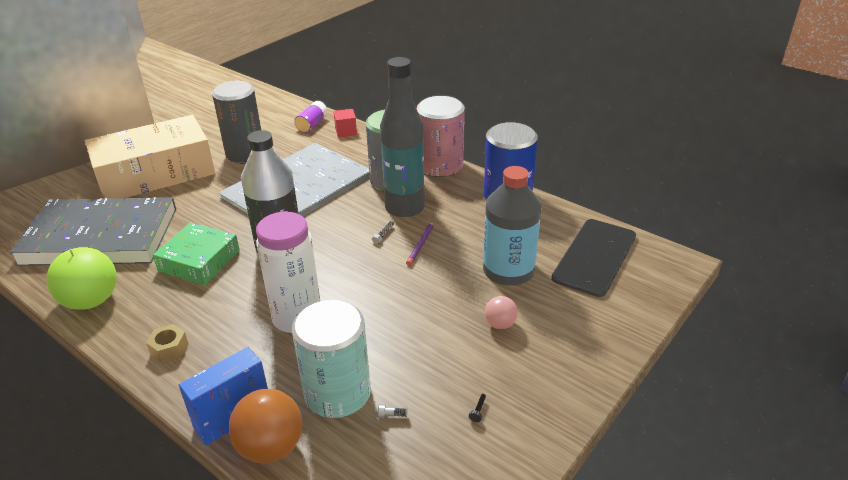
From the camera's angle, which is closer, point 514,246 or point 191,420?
point 191,420

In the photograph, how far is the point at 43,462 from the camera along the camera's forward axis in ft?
5.554

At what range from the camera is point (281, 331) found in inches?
34.02

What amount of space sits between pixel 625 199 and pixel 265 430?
6.797ft

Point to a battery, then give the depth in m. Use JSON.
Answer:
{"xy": [311, 116], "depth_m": 1.246}

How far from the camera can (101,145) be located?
43.41 inches

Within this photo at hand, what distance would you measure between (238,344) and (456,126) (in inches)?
18.43

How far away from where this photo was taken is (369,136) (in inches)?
41.51

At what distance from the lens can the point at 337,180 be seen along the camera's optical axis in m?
1.111

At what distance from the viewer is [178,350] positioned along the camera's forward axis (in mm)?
825

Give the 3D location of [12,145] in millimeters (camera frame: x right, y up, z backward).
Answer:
(-641, 147, -1101)

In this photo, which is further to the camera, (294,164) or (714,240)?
(714,240)

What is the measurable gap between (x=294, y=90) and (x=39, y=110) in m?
2.224

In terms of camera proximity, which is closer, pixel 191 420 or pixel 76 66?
pixel 191 420

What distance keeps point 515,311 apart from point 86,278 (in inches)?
20.53

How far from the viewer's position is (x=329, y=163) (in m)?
1.152

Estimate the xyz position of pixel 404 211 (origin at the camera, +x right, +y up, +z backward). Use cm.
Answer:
(-2.9, 4.2, -104.2)

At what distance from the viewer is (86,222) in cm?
101.2
